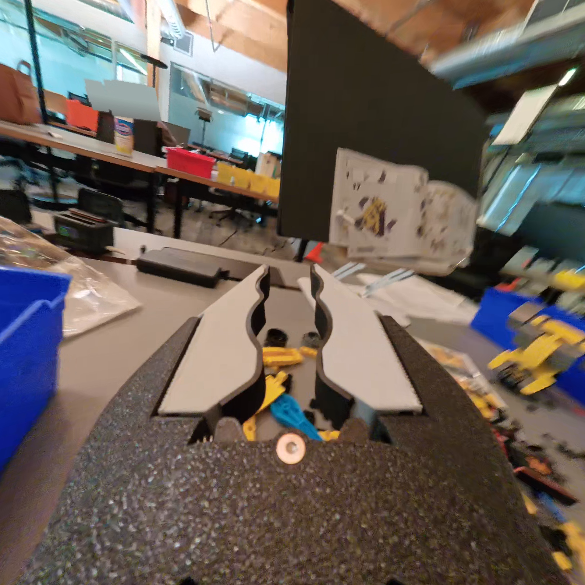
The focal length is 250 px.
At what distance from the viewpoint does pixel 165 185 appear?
11.335 feet

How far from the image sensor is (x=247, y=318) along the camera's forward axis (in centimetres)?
9.3

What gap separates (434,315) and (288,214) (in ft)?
1.639

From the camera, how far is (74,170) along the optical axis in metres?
1.401

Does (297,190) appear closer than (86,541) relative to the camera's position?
No

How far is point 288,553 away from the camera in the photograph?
39 mm

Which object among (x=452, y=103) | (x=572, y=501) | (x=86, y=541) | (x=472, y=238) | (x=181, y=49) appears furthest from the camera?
(x=181, y=49)

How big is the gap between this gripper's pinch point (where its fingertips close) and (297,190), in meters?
0.192

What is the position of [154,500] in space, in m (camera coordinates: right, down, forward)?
(-0.025, 0.038, 0.044)

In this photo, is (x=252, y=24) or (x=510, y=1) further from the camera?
(x=252, y=24)

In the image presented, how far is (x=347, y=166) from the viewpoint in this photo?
0.336 m

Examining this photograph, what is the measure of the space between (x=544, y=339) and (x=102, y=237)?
73.3 cm

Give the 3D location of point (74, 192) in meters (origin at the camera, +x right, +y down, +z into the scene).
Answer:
(-2.407, -1.102, 2.710)

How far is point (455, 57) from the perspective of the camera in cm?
304.3

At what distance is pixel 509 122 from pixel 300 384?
2.787 metres

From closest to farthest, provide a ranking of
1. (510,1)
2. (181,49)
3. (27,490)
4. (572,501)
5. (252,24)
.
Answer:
(27,490), (572,501), (510,1), (252,24), (181,49)

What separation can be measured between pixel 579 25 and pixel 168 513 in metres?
3.707

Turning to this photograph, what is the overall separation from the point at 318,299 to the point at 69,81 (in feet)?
21.304

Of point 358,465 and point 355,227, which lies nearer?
point 358,465

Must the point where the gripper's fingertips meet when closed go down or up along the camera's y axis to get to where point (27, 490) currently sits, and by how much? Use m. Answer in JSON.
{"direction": "down", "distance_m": 0.133}

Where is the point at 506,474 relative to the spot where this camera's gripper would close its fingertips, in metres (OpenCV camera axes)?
(0.045, 0.053, -0.101)

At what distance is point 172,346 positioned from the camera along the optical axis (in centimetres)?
8.2

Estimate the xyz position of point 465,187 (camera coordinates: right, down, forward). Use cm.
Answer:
(33.2, -20.0, 47.0)

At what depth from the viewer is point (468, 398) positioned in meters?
0.066

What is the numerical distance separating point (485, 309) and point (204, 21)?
6.524 metres

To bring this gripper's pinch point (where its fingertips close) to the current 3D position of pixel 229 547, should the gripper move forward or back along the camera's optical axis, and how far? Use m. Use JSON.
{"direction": "back", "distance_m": 0.113}

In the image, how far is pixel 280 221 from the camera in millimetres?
299
